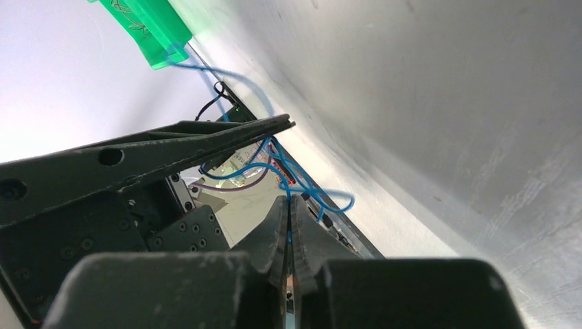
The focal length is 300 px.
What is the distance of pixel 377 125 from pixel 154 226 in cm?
14.3

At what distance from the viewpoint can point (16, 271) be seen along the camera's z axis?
0.109 meters

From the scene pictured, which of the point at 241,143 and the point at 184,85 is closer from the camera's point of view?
the point at 241,143

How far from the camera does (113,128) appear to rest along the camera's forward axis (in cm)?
80.8

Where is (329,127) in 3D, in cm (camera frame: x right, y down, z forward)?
(1.9, -1.7, 14.0)

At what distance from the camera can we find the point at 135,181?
0.128 m

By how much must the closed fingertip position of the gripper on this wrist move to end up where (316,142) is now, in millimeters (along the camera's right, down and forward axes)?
(19, -32, 46)

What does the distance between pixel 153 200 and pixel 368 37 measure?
15.8 cm

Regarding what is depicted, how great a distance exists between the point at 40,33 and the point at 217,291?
2.630ft

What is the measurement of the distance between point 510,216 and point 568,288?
22mm

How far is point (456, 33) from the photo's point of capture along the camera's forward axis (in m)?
0.042

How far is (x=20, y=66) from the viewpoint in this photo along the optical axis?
616 millimetres

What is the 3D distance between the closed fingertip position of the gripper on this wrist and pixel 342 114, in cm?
5.7

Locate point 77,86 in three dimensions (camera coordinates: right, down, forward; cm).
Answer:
(-49.7, -18.4, 69.3)

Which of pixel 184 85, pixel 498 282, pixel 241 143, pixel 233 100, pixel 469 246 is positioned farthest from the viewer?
pixel 184 85

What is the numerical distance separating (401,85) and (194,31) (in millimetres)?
369

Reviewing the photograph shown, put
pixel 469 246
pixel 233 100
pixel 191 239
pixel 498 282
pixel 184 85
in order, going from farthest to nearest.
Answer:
pixel 184 85 → pixel 233 100 → pixel 191 239 → pixel 469 246 → pixel 498 282

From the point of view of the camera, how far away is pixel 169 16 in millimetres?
406

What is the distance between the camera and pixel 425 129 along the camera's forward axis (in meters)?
0.069

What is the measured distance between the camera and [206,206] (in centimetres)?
19.3

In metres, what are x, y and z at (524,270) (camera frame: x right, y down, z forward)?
(0.063, 0.028, 0.077)

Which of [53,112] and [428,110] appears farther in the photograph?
[53,112]

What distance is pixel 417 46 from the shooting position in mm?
51

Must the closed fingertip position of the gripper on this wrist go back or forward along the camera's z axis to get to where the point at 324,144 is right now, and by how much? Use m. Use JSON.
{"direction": "forward", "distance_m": 0.028}

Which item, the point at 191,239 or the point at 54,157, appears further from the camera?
the point at 191,239

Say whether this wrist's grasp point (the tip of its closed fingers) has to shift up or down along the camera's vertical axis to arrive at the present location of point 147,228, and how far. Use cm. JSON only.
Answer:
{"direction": "down", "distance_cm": 1.9}

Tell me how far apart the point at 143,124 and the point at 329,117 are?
0.845 metres
